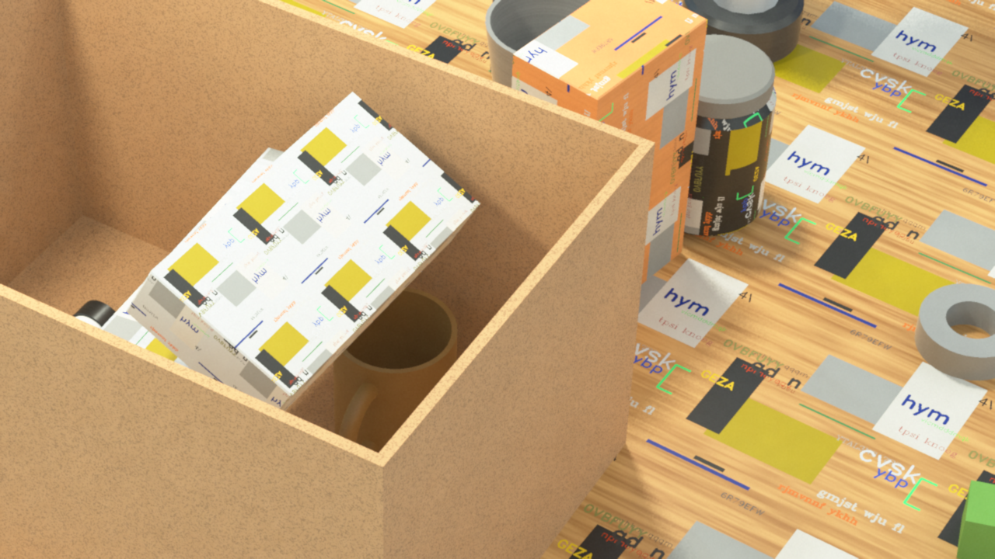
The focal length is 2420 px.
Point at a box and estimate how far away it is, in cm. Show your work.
Location: (303, 257)
Opposite edges: (237, 193), (370, 322)
Span in pixels = √((370 − 237)² + (322 − 193)²) = 185 px
Real span ≈ 9.1 cm
Distance from the camera = focal length × real span / span in pixels = 2420 × 9.1 / 185 = 119.0 cm
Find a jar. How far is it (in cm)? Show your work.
Location: (731, 137)
Opposite edges: (722, 233), (744, 40)
Span in pixels = √((744 − 722)² + (233 − 40)²) = 194 px
Real span ≈ 11.9 cm
Distance from the camera = focal length × real span / span in pixels = 2420 × 11.9 / 194 = 148.4 cm
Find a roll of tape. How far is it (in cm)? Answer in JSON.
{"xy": [951, 344], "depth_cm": 140.8}
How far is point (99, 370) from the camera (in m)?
1.12
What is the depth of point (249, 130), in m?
1.36
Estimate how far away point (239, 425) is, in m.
1.09
